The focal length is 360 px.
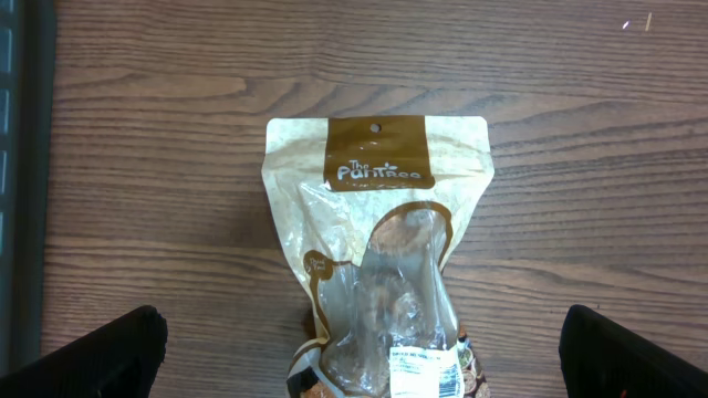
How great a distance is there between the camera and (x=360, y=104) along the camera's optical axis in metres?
0.258

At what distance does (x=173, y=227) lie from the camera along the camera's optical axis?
26.0 centimetres

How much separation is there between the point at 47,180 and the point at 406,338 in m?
0.280

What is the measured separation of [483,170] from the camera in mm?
238

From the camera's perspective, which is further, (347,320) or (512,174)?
(512,174)

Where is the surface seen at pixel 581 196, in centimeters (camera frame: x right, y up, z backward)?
(16.4, 0.3, -25.8)

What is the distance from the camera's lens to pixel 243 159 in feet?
0.851

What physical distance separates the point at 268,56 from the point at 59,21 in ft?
0.512

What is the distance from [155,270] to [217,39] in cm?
17.4

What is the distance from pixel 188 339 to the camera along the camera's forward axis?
260 millimetres

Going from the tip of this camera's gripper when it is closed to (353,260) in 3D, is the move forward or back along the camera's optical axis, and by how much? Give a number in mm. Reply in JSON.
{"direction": "forward", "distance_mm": 134}

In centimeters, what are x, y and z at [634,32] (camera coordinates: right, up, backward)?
(20.2, 12.1, -25.7)

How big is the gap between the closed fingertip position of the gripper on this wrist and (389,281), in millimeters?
142

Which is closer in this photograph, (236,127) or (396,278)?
(396,278)

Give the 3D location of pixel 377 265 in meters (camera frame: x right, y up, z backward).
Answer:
(0.015, -0.043, -0.233)

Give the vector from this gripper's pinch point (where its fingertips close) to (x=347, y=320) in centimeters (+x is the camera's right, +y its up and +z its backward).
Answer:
(-0.4, -4.6, -14.2)

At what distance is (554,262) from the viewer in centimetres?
25.9

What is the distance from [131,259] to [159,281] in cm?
2.7

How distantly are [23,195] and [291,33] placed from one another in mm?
221

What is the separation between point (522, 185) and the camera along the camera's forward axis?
258 mm

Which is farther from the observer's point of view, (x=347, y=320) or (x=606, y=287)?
(x=606, y=287)

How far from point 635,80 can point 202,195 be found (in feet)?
1.063

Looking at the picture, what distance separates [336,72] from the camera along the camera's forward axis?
258 millimetres

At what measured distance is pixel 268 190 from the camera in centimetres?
23.9

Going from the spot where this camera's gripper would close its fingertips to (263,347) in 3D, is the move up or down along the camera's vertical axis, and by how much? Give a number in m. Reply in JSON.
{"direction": "down", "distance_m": 0.074}
